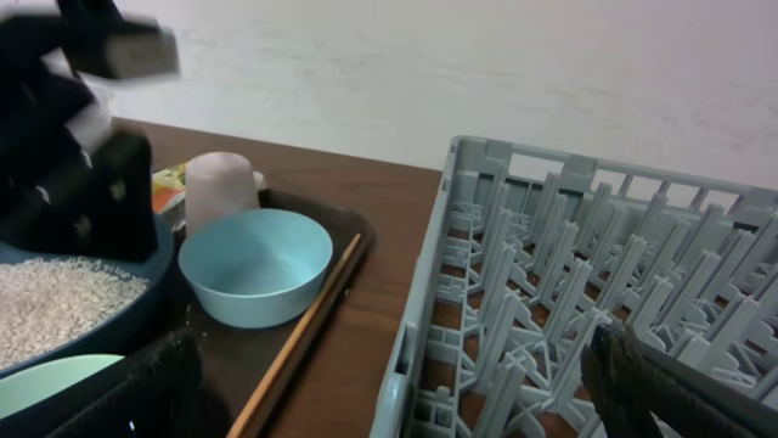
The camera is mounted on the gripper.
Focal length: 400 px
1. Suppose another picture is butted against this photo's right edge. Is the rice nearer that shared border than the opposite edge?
no
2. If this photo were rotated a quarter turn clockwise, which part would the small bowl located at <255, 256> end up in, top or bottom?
top
